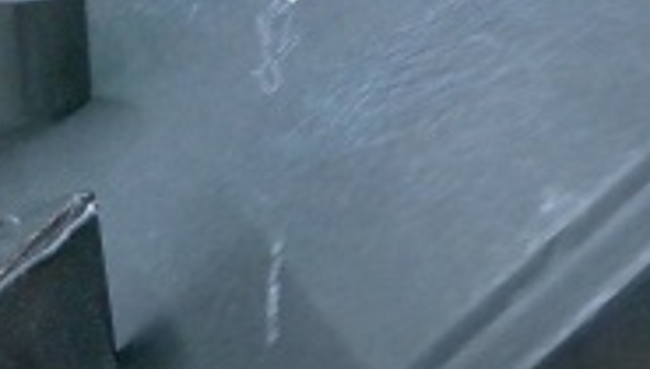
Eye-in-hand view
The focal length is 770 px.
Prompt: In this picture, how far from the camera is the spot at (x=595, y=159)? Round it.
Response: 0.07 m.

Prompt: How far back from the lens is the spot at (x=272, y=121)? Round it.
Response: 0.11 m.

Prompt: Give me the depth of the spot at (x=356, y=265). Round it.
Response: 0.08 m.

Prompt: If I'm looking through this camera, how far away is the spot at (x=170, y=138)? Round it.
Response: 0.11 m.

